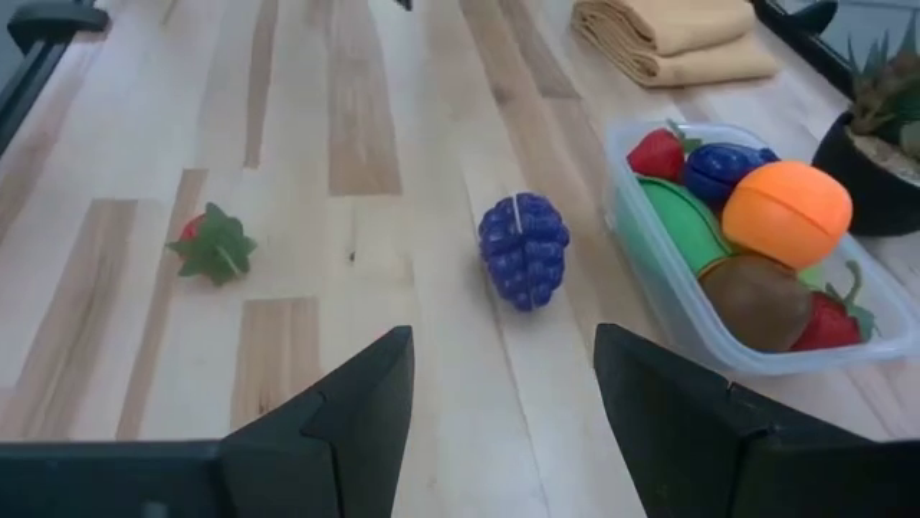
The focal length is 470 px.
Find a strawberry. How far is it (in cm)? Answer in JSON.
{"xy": [656, 157], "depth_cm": 28.6}
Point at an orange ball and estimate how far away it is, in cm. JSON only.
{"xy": [787, 213], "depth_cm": 21.6}
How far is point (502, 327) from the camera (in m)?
0.256
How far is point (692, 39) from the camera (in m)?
0.456
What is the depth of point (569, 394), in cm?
23.8
